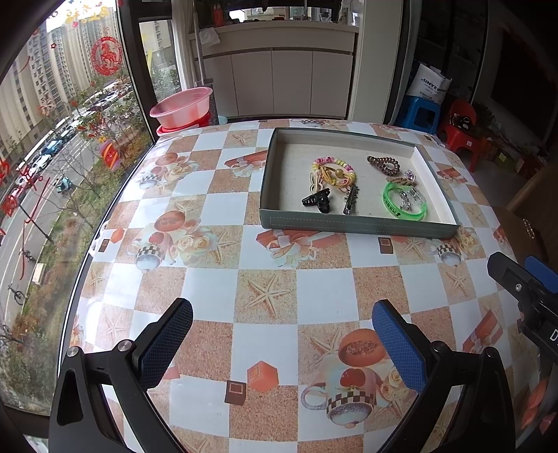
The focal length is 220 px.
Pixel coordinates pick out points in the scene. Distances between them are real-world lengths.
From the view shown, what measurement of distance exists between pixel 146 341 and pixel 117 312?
22.5 centimetres

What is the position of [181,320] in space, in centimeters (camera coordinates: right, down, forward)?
(-4.5, 3.7, 8.4)

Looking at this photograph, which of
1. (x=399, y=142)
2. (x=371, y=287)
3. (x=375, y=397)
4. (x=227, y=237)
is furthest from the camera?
(x=399, y=142)

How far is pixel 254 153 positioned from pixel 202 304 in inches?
10.99

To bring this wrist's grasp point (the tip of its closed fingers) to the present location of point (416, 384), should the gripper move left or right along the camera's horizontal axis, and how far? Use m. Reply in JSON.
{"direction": "right", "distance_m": 0.047}

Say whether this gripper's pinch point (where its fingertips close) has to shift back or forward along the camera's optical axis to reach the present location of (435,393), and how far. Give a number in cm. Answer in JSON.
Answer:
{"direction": "back", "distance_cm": 9.3}

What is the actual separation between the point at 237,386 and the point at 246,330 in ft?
0.198

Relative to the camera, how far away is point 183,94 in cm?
104.5

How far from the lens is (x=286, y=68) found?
1188mm

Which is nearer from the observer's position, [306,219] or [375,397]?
[375,397]

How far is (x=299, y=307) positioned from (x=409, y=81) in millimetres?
1810

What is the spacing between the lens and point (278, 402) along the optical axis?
16.2cm

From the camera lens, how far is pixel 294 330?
8.03 inches

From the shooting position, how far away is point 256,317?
212 mm

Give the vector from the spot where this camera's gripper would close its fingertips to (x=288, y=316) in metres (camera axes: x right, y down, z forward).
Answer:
(0.008, 0.046, 0.082)

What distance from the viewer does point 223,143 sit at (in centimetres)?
39.2

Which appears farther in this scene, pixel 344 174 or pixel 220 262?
pixel 344 174

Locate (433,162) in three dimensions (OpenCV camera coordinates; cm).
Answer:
(34.3, -17.0, 37.5)

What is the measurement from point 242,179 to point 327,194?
5.43 inches

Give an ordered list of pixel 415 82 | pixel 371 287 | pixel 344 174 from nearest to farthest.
pixel 371 287 → pixel 344 174 → pixel 415 82

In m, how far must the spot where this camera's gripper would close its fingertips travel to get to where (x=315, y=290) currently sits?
0.107

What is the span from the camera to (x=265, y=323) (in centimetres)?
20.9

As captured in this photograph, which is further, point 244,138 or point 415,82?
point 415,82

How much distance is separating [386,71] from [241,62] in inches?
40.13

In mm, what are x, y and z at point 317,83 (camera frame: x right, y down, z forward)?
(269, -1144, 1273)

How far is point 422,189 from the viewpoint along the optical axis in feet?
1.042

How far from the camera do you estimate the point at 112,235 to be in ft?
0.908
